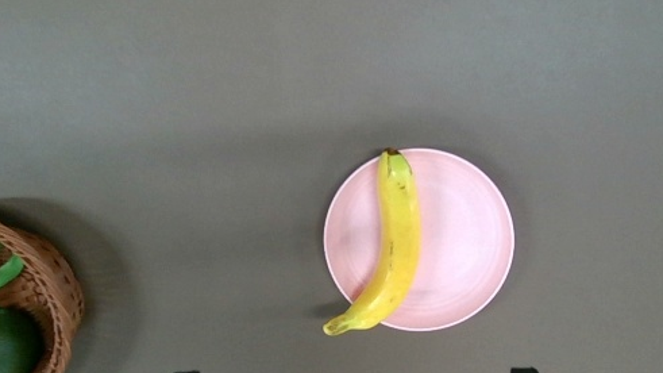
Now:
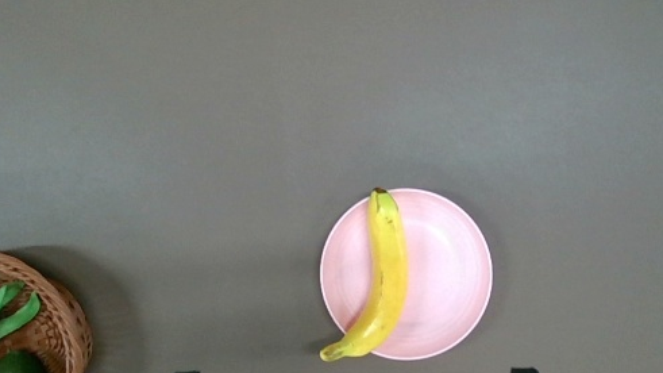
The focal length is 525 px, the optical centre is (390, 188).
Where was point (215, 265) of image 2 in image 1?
[209, 223]
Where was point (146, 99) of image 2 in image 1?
[122, 34]
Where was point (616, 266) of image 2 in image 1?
[652, 238]
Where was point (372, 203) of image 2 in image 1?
[382, 165]
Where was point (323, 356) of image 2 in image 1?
[326, 330]
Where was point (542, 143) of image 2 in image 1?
[580, 98]
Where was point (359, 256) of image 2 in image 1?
[367, 219]
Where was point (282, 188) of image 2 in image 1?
[281, 141]
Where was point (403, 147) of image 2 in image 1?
[419, 98]
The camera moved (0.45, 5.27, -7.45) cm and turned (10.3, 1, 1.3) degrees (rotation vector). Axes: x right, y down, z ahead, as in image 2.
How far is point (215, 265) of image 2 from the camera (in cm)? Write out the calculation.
In image 1: (209, 223)
Lens distortion: small
With the camera's turn undone = (209, 223) rotated by (-10.3, -1, -1.3) degrees = (195, 325)
Shift in y = 325 − 265 = 60 px
Pixels from centre = 325 − 188 = 137 px
Depth = (focal length × move down − pixels from centre × move ahead) ÷ shift = (525 × 5.27 − 137 × (-7.45)) ÷ 60 = (2766.75 − (-1020.65)) ÷ 60 = 3787.4 ÷ 60 = 63.1 cm
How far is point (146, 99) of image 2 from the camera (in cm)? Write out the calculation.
In image 1: (122, 34)
Lens distortion: small
With the camera's turn undone = (122, 34) rotated by (-10.3, -1, -1.3) degrees = (117, 137)
Shift in y = 137 − 99 = 38 px
Pixels from centre = 137 − 188 = -51 px
Depth = (focal length × move down − pixels from centre × move ahead) ÷ shift = (525 × 5.27 − (-51) × (-7.45)) ÷ 38 = (2766.75 − 379.95) ÷ 38 = 2386.8 ÷ 38 = 62.8 cm
